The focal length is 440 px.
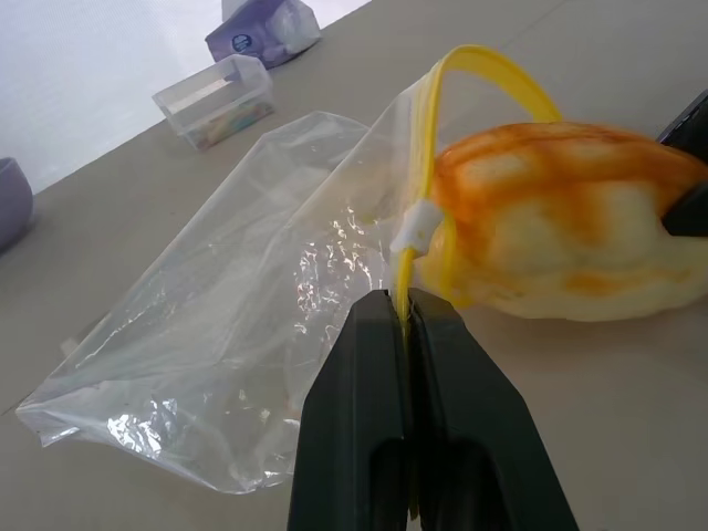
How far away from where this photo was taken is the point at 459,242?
128mm

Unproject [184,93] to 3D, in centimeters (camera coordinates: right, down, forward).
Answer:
(-18.0, -18.6, 45.3)

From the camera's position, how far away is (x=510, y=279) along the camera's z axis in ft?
0.424

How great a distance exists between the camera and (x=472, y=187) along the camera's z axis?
0.420ft

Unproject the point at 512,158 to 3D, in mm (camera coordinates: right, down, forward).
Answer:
(47, -33, 129)

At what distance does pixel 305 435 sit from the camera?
0.062 m

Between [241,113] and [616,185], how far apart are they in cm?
35.4

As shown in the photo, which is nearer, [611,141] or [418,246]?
[418,246]

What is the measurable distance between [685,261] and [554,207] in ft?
0.142

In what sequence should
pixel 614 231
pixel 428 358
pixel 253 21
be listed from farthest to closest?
1. pixel 253 21
2. pixel 614 231
3. pixel 428 358

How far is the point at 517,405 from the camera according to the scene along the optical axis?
0.063 meters

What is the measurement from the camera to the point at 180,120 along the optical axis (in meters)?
0.407

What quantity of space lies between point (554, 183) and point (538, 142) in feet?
0.049

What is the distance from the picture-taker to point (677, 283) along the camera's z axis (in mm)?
129

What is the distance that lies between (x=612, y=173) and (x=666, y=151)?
0.85 inches

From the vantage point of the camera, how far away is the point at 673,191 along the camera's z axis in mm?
125

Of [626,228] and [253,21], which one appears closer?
[626,228]

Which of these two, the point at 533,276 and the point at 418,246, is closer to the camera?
the point at 418,246

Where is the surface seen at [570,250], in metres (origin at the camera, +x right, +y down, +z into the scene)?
(0.063, -0.006, 0.127)

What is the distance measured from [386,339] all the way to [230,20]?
590mm

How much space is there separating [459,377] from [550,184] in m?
0.084

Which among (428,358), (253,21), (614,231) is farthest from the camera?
(253,21)

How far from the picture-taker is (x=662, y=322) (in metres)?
0.137
